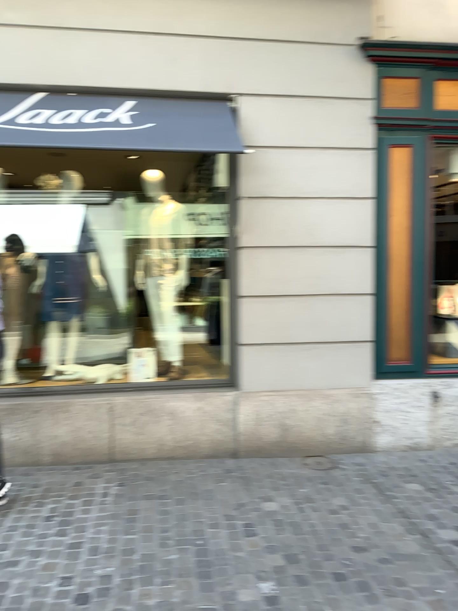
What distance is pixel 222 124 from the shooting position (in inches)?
150

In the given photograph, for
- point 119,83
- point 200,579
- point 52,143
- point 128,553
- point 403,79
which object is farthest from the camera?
point 403,79

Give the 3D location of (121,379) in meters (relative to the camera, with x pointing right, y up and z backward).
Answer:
(-0.92, -0.64, -4.34)

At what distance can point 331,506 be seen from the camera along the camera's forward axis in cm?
339

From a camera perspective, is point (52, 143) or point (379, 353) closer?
point (52, 143)

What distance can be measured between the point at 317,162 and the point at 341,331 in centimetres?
143

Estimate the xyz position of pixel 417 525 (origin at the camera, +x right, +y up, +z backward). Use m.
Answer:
(1.16, -1.37, -3.16)

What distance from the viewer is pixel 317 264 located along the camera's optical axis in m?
4.27

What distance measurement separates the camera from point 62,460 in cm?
407

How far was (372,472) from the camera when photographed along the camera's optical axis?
3.95 meters

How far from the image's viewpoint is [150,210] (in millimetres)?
4617

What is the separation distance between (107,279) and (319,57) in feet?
8.57

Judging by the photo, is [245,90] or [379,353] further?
[379,353]

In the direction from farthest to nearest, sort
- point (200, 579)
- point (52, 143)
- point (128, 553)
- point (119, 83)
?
point (119, 83), point (52, 143), point (128, 553), point (200, 579)

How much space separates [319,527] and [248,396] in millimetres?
1345

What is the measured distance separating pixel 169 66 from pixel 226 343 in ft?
7.44

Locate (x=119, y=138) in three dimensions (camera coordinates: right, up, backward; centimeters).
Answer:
(-77, 114, -353)

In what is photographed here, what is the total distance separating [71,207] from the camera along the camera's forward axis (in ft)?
14.8

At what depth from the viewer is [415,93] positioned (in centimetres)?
431

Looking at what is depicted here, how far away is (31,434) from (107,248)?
171 cm

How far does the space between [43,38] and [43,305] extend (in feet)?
6.91

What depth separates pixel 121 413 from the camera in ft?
13.5

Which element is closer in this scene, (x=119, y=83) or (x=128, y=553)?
(x=128, y=553)
